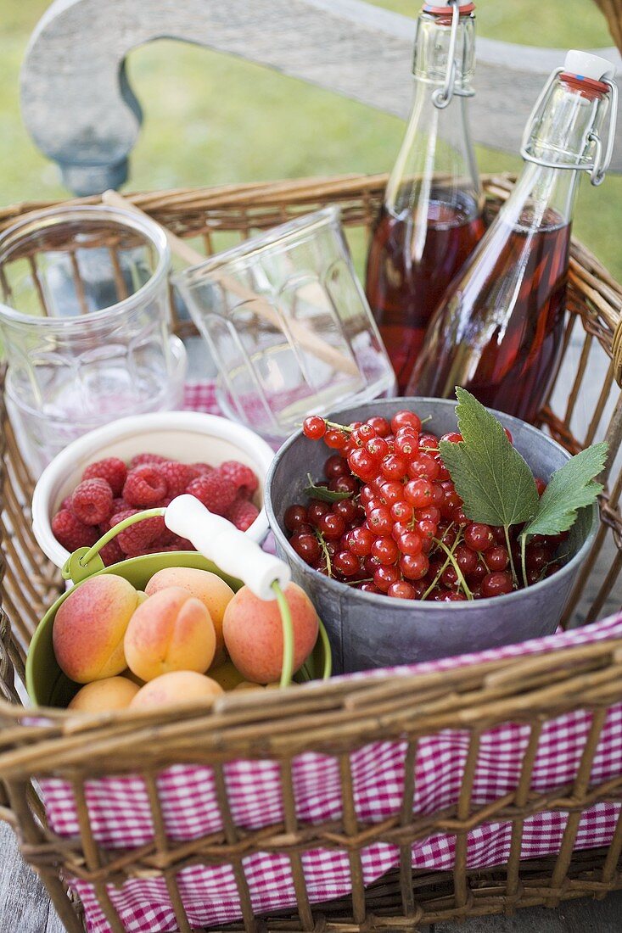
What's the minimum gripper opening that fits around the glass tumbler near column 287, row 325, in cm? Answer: 8.8
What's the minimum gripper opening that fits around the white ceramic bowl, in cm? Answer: 11.8
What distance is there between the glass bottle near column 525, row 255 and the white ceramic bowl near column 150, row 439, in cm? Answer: 21.3
